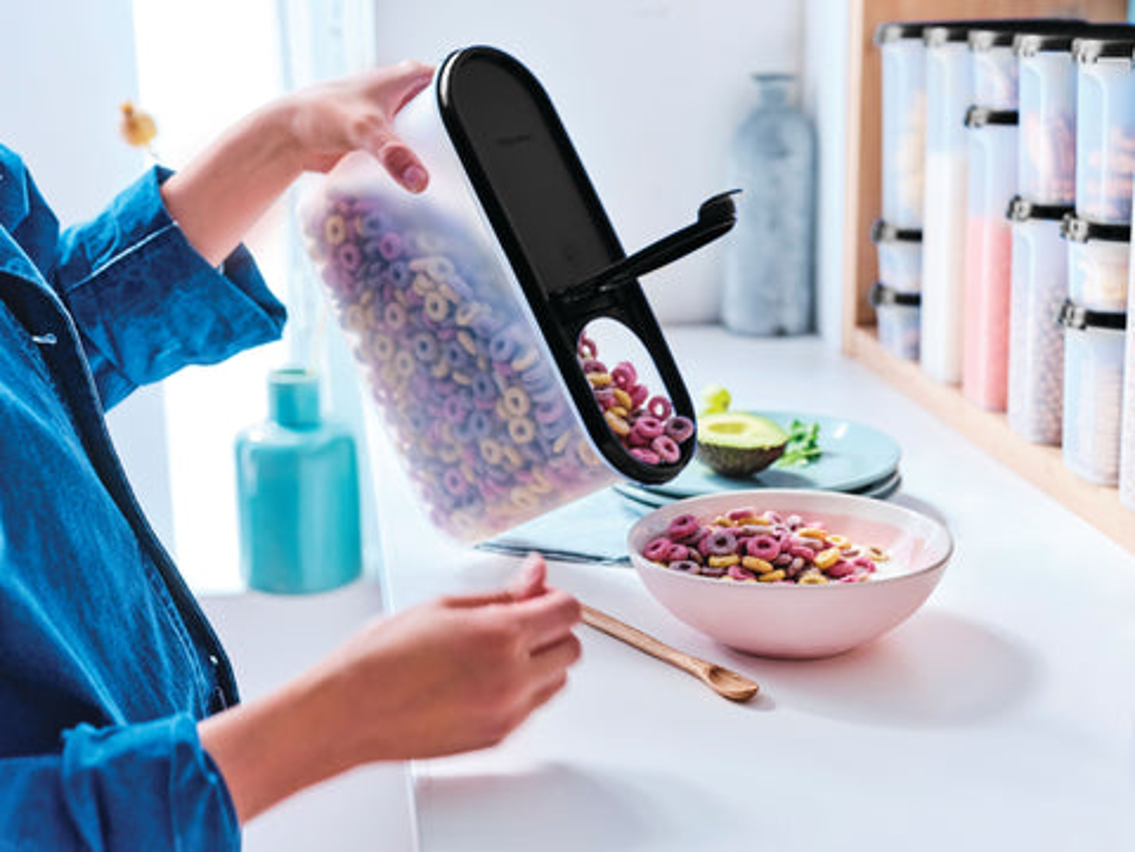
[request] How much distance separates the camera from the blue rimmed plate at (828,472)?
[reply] Roughly 123.5 cm.
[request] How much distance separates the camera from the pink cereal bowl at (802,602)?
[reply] Roughly 99.3 cm.
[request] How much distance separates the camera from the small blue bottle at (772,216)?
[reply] Roughly 167.3 cm.
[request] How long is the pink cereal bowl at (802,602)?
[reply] I'd put the pink cereal bowl at (802,602) at 13.3 cm.
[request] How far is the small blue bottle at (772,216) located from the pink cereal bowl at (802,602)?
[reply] Straight line: 71.9 cm.
